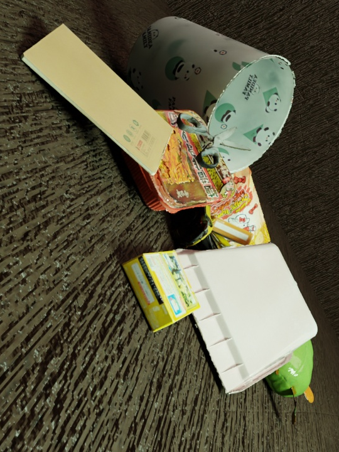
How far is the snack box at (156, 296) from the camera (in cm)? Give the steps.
Endpoints: (146, 252), (177, 321)
True span ≈ 9.4 cm
Apparent span = sqrt((177 - 146)^2 + (321 - 252)^2) = 76 px
Focal length ≈ 580 px
Depth = focal length * true span / apparent span = 580 * 9.4 / 76 = 71.7 cm
